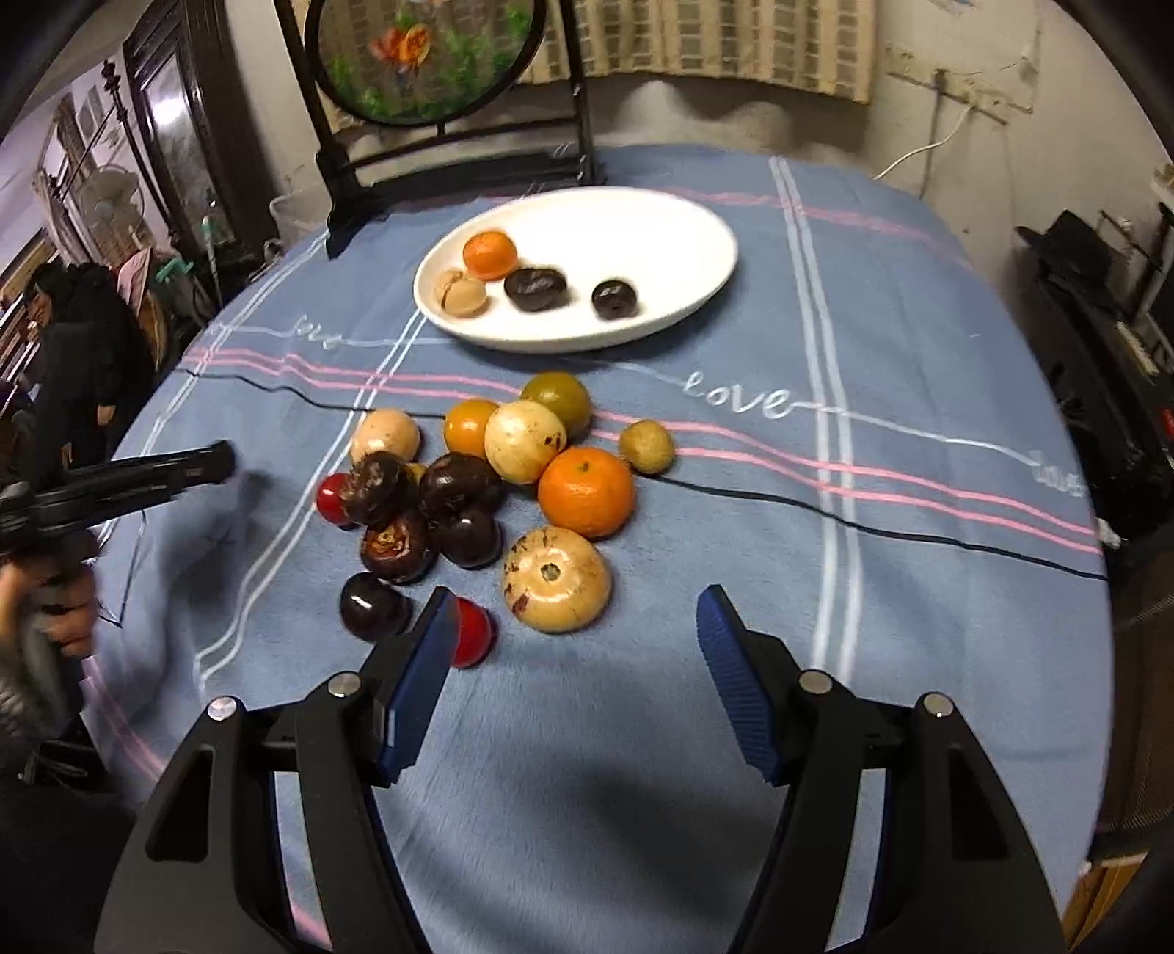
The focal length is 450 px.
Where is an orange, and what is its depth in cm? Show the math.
Position in the image: (585, 488)
Opposite edges: (543, 473), (633, 508)
Size in pixels = √((633 − 543)² + (508 − 473)²) = 97 px
Actual size ≈ 4.4 cm
Distance from the camera = focal length × actual size / size in pixels = 450 × 4.4 / 97 = 20.4 cm
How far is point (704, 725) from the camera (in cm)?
15.9
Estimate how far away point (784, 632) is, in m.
0.175
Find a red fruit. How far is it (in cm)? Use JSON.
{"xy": [475, 641], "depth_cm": 17.7}
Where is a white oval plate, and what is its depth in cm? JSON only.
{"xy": [662, 243], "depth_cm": 35.0}
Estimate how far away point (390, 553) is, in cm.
20.7
